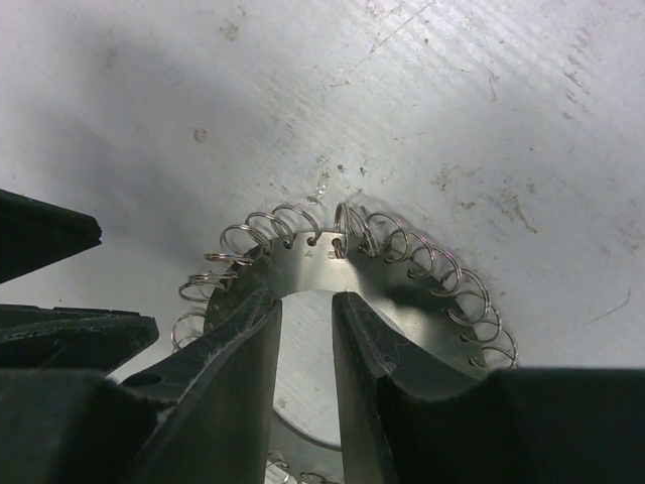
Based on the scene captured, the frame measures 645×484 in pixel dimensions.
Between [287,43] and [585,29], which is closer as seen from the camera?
[585,29]

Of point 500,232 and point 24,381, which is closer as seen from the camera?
point 24,381

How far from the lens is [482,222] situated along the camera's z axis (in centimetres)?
17.0

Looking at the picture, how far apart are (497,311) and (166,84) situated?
17.4cm

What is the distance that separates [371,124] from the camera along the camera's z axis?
0.17 m

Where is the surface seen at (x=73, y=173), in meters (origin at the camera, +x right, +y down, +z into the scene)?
(-0.133, -0.036, 0.229)

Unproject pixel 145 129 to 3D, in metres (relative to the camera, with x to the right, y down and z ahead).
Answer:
(-0.085, -0.054, 0.207)

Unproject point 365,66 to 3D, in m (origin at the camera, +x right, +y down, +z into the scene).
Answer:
(0.016, -0.067, 0.168)

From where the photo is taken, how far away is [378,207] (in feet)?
0.60

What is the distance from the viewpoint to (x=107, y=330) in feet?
0.48

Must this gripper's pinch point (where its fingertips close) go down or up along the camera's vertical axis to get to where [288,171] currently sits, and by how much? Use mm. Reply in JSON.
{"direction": "up", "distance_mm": 48}

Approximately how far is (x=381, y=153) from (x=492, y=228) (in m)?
0.05

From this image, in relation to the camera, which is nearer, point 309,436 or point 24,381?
point 24,381

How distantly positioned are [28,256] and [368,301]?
5.93 inches

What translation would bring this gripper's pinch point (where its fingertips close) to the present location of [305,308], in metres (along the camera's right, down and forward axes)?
(-0.002, 0.013, 0.057)

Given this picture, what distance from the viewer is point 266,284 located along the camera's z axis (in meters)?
0.21

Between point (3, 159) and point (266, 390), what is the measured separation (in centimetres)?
22.7

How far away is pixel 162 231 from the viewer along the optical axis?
221mm

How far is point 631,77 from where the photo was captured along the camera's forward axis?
0.469 feet

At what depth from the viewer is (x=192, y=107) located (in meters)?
0.20

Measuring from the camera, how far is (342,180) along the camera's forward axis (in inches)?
7.23

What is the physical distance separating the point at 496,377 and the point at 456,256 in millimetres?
148

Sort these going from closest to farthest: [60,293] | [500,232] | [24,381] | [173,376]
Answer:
[24,381]
[173,376]
[500,232]
[60,293]

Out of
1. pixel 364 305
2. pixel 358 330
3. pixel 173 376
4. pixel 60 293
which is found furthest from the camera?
pixel 60 293

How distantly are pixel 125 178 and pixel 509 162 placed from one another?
0.584 ft

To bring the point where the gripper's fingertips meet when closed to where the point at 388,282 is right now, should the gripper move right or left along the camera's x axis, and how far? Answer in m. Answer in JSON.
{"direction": "right", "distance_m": 0.034}

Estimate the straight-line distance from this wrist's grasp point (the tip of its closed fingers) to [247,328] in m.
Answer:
0.05
